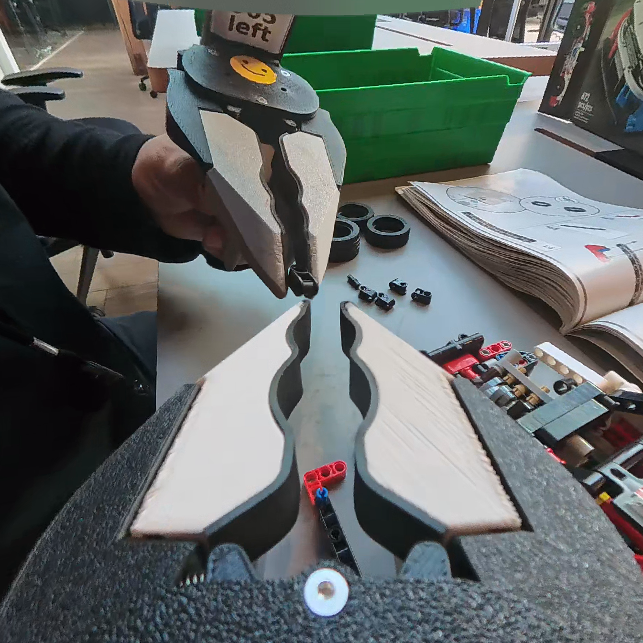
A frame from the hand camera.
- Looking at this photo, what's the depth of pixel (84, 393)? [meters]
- 0.241 m, roughly.
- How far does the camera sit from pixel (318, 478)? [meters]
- Approximately 0.191 m.
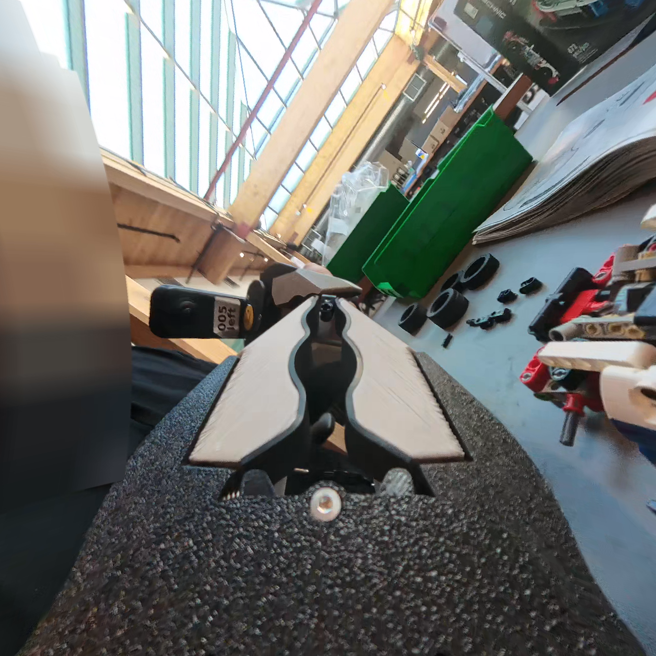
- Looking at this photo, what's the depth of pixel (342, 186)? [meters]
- 0.782 m, roughly.
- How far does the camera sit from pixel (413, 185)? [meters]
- Approximately 3.966 m.
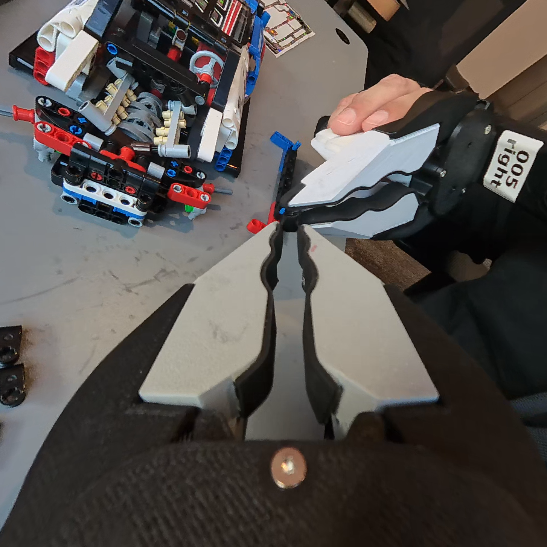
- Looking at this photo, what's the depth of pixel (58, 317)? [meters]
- 0.147 m, roughly.
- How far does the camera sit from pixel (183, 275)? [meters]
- Approximately 0.188 m.
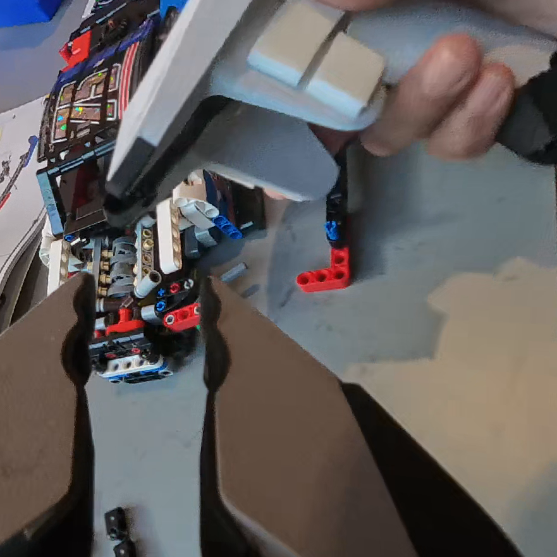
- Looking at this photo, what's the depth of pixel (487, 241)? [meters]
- 0.241 m, roughly.
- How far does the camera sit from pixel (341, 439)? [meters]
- Approximately 0.086 m.
